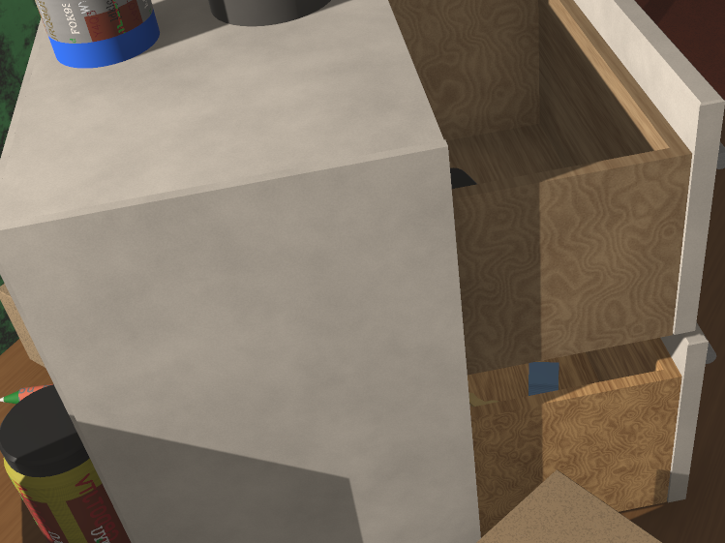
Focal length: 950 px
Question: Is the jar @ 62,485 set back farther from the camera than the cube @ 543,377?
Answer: no

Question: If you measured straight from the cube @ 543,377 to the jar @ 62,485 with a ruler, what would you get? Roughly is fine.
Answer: approx. 13 in

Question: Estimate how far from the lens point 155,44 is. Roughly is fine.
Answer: approx. 21 in

